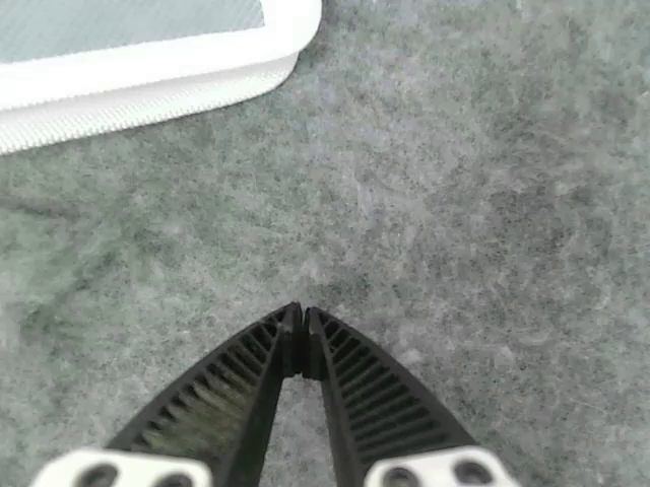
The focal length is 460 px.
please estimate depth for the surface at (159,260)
136 mm
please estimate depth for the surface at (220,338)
134 mm
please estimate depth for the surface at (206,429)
86 mm
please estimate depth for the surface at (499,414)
134 mm
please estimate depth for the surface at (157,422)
86 mm
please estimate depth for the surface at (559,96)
144 mm
